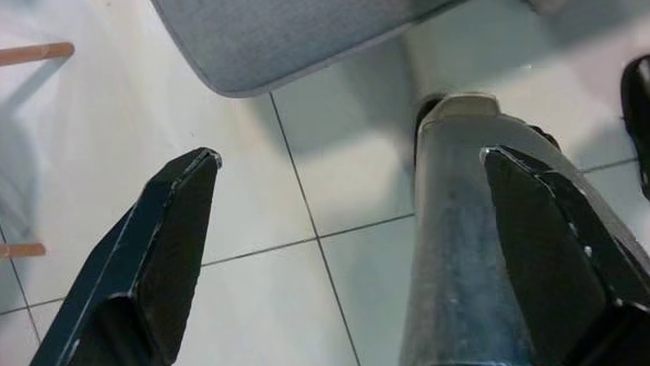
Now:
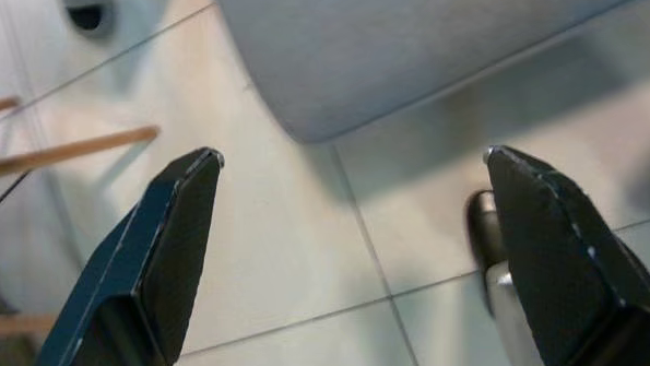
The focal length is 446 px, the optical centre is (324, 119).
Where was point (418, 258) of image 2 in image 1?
[349, 199]
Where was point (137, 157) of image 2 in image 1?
[50, 77]
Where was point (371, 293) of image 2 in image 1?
[299, 233]
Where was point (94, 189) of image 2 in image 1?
[2, 109]
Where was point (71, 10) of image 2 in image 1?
out of view
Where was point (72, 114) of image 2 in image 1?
out of view
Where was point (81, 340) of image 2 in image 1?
on the gripper
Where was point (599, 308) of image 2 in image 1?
on the gripper
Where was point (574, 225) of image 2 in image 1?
on the gripper
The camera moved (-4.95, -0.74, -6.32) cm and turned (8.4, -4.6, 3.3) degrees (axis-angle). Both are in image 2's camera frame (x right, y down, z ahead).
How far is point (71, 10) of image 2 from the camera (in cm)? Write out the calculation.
In image 1: out of view, so can't triangulate
Depth ~ 87.3 cm
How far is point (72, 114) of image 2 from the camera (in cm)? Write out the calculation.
In image 1: out of view, so can't triangulate
Depth ~ 93.0 cm
